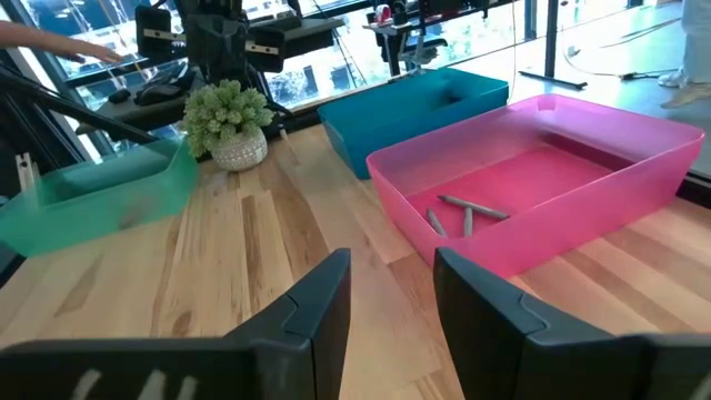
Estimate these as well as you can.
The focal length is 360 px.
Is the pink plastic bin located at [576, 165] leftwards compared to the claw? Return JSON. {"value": false}
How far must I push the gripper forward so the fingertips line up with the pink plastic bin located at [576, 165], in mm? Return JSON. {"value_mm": 307}
